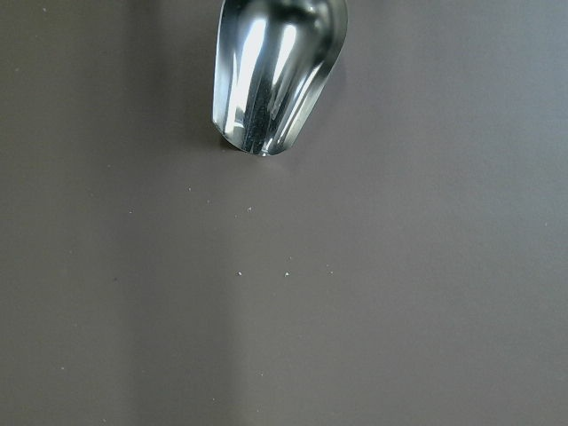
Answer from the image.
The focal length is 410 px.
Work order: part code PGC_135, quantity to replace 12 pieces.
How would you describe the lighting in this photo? Dim, with soft shadows and bright reflections.
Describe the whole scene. A shiny, curved metal piece shaped like a scoop enters from the top edge of the view. Below and around it is a plain, dark grey-brown surface dotted with a few tiny light specks. The rest of the surface is empty.
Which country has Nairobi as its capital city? Nairobi is the capital city of Kenya.
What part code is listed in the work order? The part code listed is PGC_135.
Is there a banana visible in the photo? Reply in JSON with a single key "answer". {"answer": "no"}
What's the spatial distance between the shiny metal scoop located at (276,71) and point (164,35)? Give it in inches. 4.2
